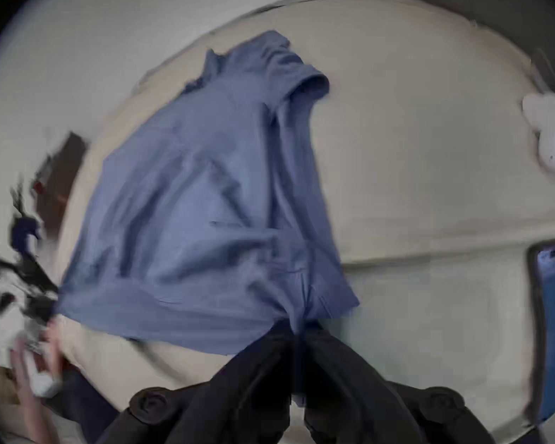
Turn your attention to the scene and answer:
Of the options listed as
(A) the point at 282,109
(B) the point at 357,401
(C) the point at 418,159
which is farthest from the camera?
(A) the point at 282,109

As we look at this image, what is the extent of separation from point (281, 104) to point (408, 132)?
0.415 ft

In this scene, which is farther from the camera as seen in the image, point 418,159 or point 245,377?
point 418,159

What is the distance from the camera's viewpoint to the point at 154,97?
506 millimetres

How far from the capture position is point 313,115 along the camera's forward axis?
0.609 feet

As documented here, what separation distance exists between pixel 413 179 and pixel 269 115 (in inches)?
5.81

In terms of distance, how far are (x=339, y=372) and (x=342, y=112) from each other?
0.214m

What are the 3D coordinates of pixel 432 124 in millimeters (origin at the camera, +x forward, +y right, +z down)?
(144, 149, -101)

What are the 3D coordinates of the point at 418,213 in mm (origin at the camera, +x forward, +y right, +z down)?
(128, 107, -9)

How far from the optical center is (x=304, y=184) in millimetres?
157

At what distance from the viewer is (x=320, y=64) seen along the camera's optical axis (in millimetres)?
228

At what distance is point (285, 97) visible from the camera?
0.187 meters

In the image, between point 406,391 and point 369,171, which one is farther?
point 369,171

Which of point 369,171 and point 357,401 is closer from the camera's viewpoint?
point 357,401

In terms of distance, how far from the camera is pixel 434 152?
13.6 centimetres

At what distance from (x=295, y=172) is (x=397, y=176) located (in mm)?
84

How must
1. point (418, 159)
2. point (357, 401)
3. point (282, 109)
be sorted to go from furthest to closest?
point (282, 109)
point (418, 159)
point (357, 401)

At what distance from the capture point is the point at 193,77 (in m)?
0.398

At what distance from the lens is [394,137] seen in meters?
0.154

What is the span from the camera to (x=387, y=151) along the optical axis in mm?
152

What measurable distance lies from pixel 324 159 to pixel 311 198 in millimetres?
44

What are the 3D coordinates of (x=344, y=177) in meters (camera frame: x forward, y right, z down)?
(0.157, 0.055, -0.037)

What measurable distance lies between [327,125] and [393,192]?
0.303 feet
